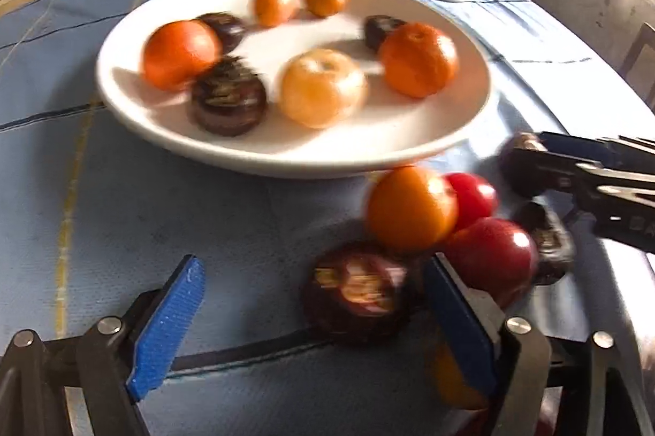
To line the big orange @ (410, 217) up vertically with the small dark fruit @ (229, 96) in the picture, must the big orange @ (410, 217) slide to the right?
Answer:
No.
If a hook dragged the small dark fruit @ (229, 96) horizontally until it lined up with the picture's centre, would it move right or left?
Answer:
Right.
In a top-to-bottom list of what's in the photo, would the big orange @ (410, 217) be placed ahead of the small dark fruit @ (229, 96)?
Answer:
No.
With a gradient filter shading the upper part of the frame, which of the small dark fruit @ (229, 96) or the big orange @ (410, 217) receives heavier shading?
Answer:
The small dark fruit.
